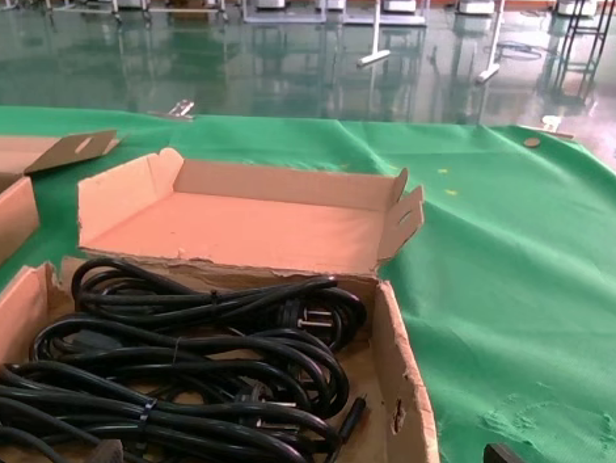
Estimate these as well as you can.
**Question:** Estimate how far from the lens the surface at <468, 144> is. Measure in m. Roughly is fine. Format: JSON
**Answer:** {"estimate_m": 0.65}

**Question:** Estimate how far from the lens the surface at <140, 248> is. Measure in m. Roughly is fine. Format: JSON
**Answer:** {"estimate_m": 0.41}

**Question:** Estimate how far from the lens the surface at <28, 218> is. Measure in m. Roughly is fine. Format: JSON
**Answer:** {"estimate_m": 0.45}

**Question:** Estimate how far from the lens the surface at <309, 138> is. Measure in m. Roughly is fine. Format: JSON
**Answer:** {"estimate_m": 0.67}

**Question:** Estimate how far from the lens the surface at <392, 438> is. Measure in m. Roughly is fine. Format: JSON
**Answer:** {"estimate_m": 0.26}

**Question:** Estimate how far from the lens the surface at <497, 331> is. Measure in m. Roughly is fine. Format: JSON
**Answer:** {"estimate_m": 0.36}

